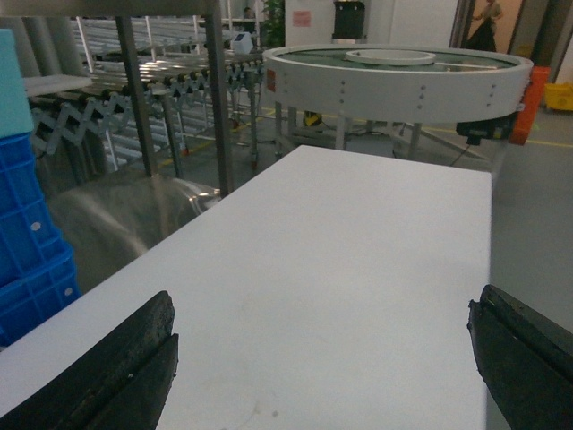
Looking at the image, how far left or right of the fingertips is the teal bin @ (16,93)? A rough figure will do.
Centering the tool tip on the teal bin @ (16,93) calls for a sideways translation of 30 centimetres to the left.
Tell me whether the jaws would still fall short of the teal bin @ (16,93) once pushed 80 centimetres along their axis.
nope
